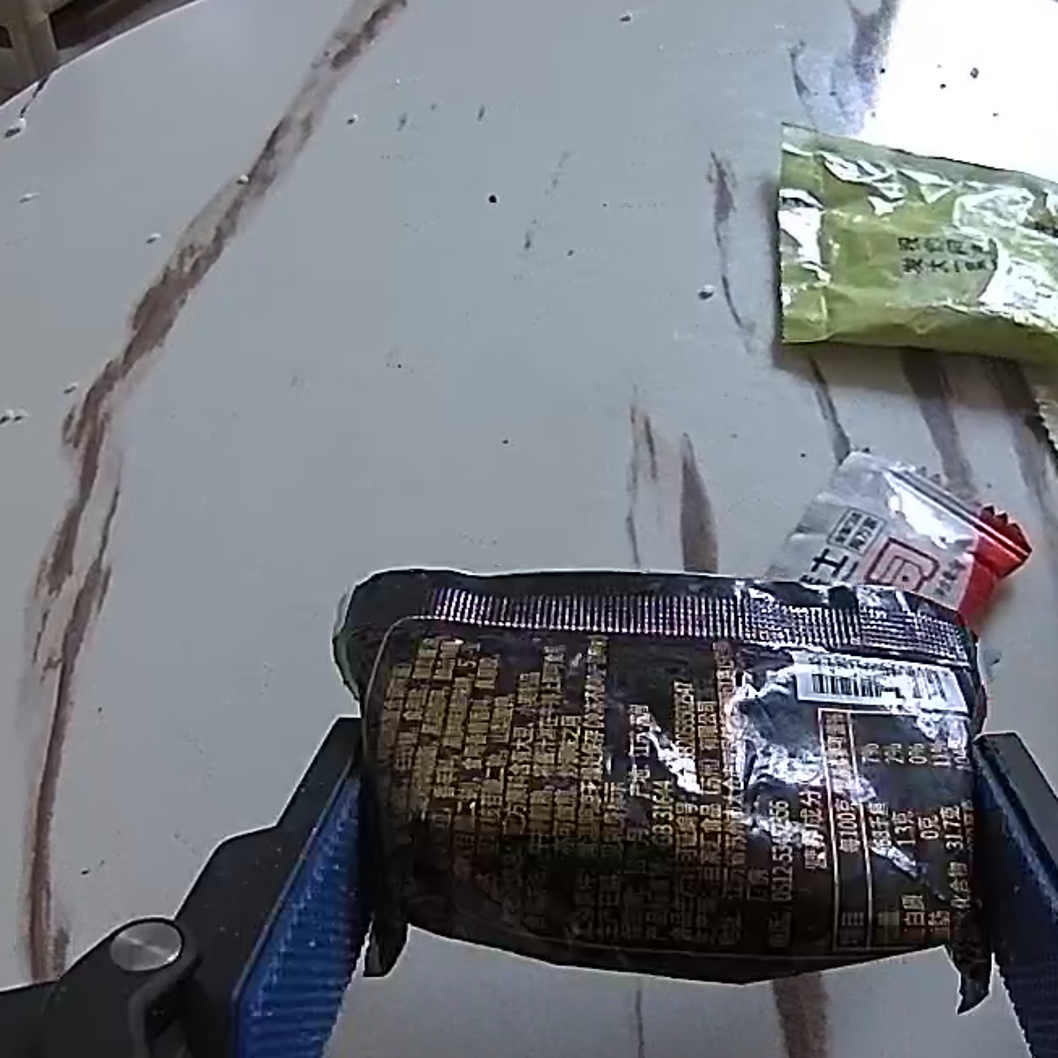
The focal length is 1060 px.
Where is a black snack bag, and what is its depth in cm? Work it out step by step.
Position in the image: (700, 778)
Endpoints: (365, 757), (973, 801)
Span in the image = √((973 - 365)² + (801 - 757)²) = 610 px
Actual span ≈ 6.4 cm
Depth = focal length · actual span / span in the image = 1060 · 6.4 / 610 = 11.1 cm
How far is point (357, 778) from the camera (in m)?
0.106
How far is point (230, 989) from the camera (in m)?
0.073
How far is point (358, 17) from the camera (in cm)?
39.0
